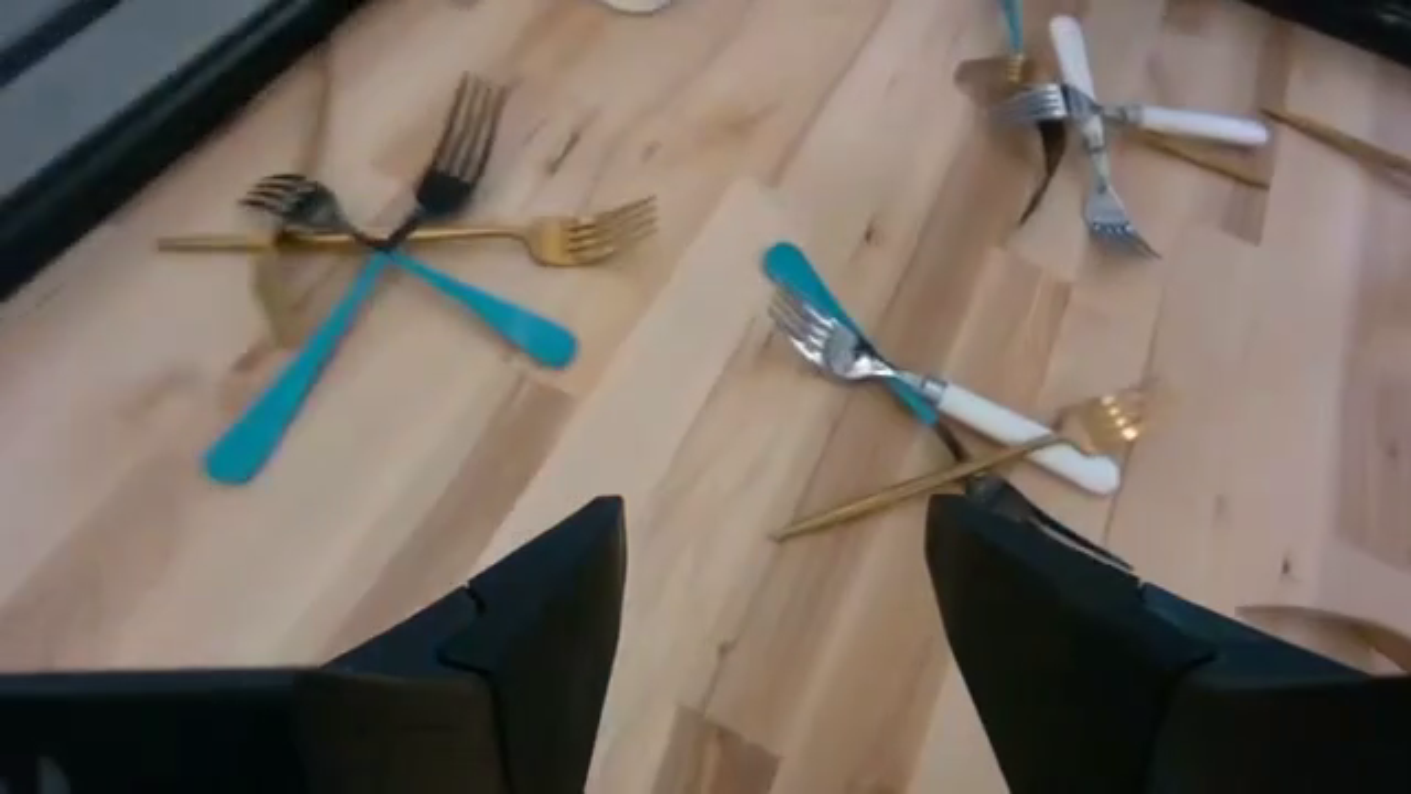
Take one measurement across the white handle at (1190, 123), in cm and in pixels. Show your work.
Actual size ~ 7.6 cm
Opposite edges: (1137, 115), (1268, 135)
Size in the image = sqrt((1268 - 1137)**2 + (135 - 115)**2) = 133 px
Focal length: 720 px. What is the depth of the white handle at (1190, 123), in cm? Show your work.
Distance = focal length * actual size / size in the image = 720 * 7.6 / 133 = 41.1 cm
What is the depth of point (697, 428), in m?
0.300
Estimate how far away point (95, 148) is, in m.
0.308
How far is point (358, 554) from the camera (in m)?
0.264
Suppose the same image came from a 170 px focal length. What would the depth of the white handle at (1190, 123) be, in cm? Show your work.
Distance = focal length * actual size / size in the image = 170 * 7.6 / 133 = 9.7 cm
